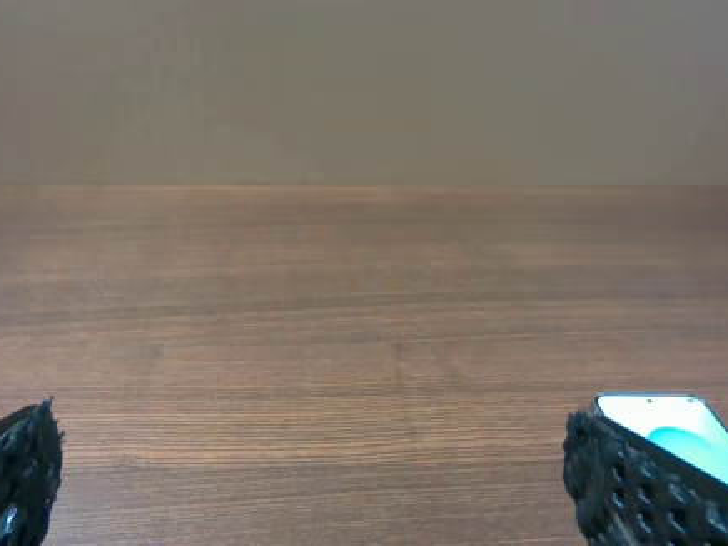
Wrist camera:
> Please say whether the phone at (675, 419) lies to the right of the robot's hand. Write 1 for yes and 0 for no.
1
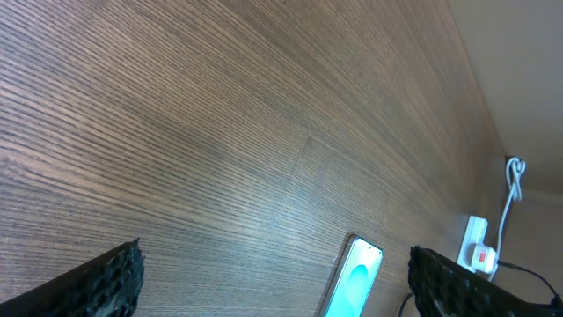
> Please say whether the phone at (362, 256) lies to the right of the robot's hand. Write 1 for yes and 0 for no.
1
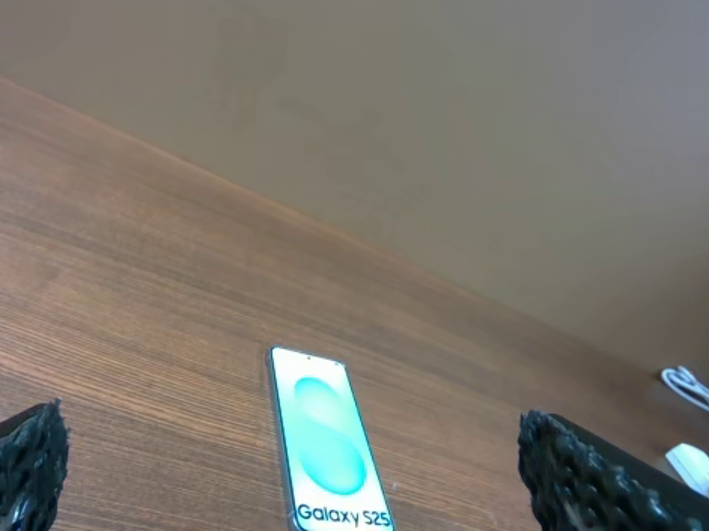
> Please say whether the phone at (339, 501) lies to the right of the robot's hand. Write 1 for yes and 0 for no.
1
